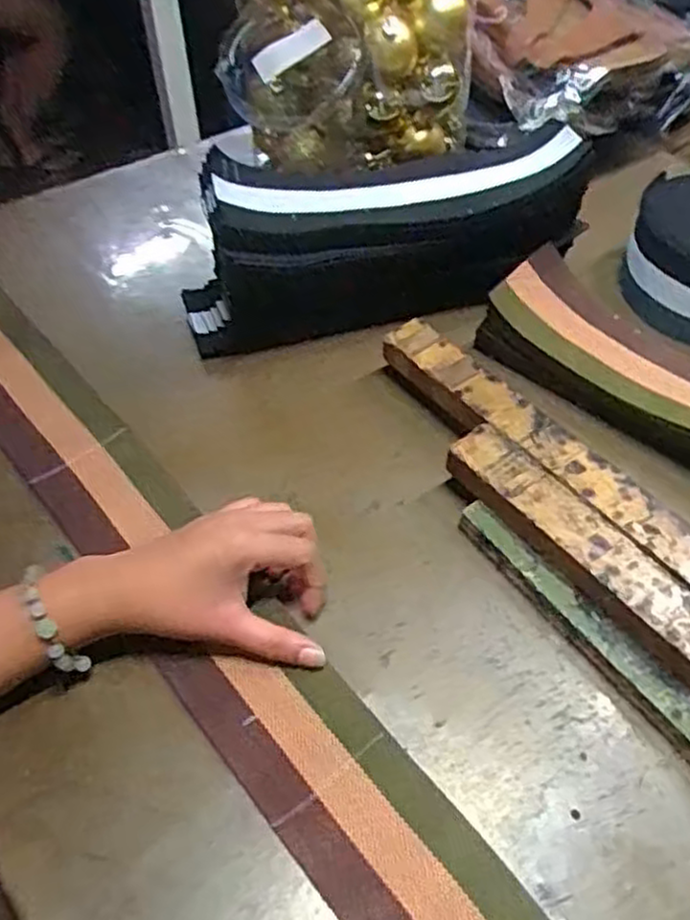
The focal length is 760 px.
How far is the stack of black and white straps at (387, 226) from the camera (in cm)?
61.1
